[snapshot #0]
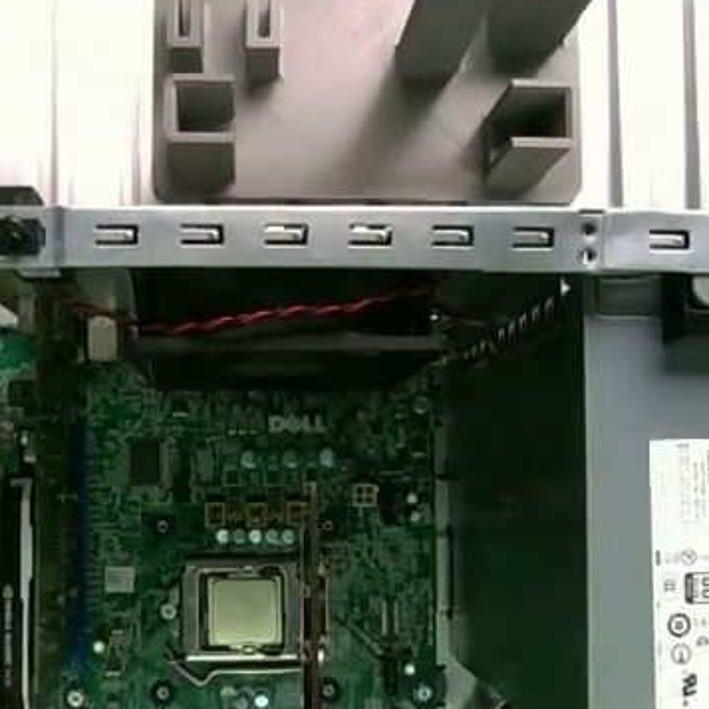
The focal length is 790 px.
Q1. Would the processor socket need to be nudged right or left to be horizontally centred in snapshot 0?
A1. Right

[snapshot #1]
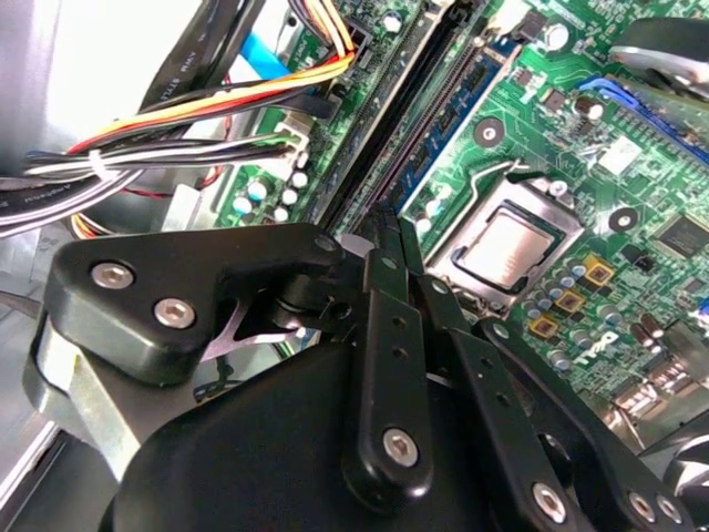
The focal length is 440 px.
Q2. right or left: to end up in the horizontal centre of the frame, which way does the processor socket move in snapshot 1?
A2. Left

